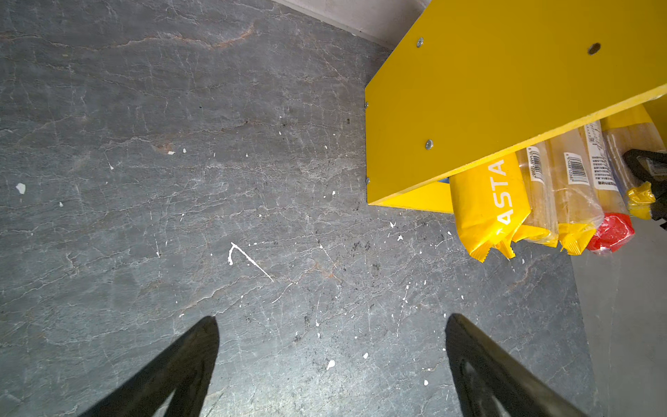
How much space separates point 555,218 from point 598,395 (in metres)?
0.542

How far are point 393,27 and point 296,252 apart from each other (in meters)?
0.431

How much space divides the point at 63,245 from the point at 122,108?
0.492 ft

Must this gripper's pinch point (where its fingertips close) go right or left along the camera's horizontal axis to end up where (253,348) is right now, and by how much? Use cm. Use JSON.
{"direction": "left", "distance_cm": 9.3}

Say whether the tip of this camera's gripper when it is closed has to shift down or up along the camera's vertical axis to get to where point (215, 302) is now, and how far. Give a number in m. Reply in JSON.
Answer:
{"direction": "down", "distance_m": 0.063}

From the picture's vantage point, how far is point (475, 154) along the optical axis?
0.205 meters

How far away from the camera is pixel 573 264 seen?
56.3 cm

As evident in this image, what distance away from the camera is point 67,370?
0.215 meters

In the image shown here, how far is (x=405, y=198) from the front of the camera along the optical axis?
1.277ft

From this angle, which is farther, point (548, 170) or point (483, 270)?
point (483, 270)

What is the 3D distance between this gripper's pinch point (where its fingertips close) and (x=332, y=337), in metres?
0.251

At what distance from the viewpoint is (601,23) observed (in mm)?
136

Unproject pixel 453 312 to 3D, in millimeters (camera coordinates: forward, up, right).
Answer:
(396, -182, 203)

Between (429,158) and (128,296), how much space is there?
34.6 centimetres

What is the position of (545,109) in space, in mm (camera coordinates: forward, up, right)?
(158, 55, 144)

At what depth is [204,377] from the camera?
8.7 centimetres

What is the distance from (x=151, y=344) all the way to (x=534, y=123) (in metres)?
0.387

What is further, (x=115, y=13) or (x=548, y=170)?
(x=115, y=13)

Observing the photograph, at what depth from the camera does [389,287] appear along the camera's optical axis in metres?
0.360

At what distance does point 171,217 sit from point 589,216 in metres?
0.481

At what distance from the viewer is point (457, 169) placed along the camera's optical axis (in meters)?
0.222

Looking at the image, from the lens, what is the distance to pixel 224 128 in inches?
12.33

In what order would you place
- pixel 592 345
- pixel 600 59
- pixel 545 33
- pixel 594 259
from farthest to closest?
pixel 594 259, pixel 592 345, pixel 545 33, pixel 600 59

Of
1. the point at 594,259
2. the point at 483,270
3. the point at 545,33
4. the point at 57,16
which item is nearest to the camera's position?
the point at 545,33

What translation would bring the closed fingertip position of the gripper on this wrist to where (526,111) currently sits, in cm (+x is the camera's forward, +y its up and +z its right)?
(7.5, 10.9, 14.1)

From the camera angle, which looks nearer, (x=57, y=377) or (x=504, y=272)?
(x=57, y=377)

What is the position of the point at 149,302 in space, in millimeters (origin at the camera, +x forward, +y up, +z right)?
(247, -104, -194)
